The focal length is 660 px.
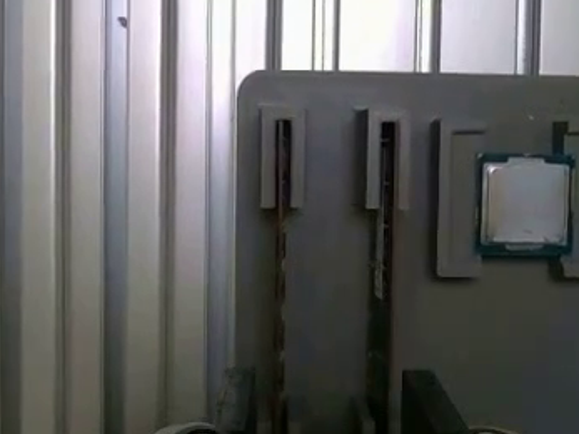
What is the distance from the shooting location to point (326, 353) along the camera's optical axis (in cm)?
25.0

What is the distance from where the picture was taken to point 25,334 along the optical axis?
0.253 metres

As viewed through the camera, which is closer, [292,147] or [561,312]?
[292,147]

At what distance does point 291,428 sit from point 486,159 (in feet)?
0.404

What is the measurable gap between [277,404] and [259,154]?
0.093 meters

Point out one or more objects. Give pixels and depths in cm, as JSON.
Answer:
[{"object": "flat grey plastic holder tray", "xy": [516, 361], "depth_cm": 25.5}]

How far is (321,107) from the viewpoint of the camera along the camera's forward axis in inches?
9.48

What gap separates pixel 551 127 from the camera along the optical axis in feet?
0.806

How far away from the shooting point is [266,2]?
0.806ft

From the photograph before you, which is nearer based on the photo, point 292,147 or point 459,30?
point 292,147

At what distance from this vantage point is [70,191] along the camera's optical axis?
249mm

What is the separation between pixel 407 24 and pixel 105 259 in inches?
5.76

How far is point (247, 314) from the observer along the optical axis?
0.814 feet

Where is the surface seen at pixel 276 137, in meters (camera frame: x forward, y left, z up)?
(0.224, 0.005, 0.027)

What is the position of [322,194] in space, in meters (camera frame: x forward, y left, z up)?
(0.244, -0.012, 0.008)

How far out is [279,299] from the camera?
245 millimetres

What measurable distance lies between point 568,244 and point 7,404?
22.0cm

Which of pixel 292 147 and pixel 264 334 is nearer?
pixel 292 147
